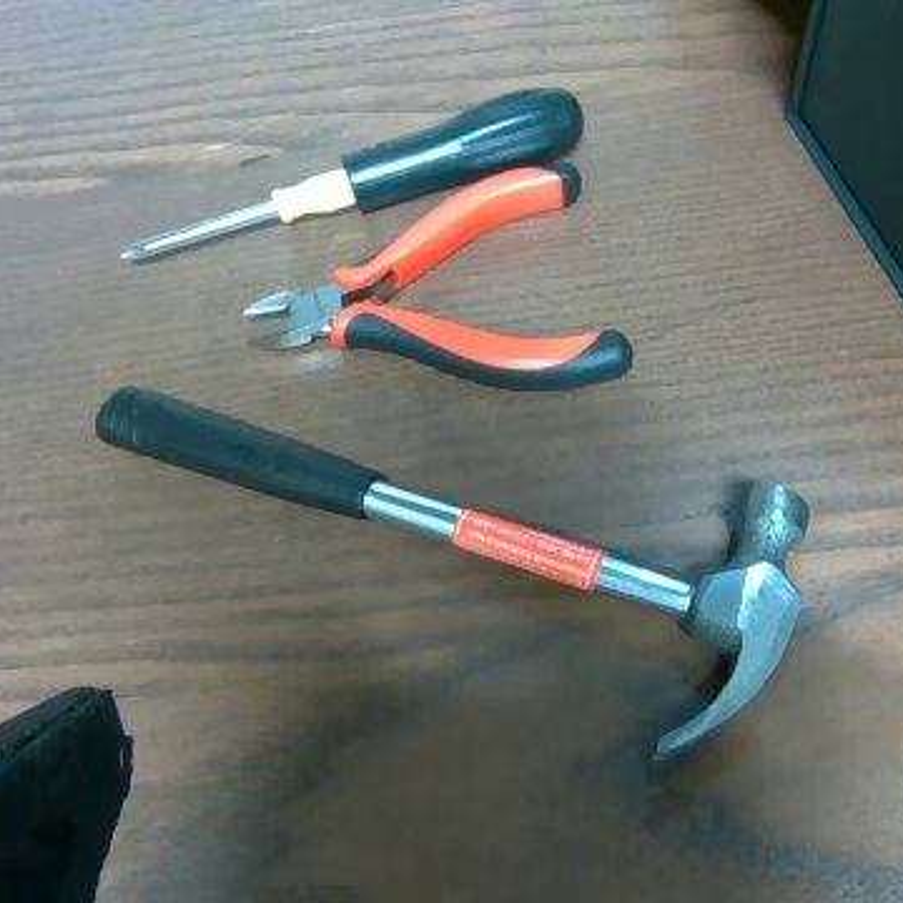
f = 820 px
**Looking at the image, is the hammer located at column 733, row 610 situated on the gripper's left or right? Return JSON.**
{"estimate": "right"}

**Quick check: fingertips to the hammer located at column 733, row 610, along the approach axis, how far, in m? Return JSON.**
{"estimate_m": 0.069}

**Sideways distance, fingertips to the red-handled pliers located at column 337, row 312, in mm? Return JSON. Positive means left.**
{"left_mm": 53}

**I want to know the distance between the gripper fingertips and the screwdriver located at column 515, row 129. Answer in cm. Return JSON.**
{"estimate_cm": 20.5}

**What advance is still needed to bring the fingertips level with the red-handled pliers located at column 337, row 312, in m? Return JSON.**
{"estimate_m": 0.152}

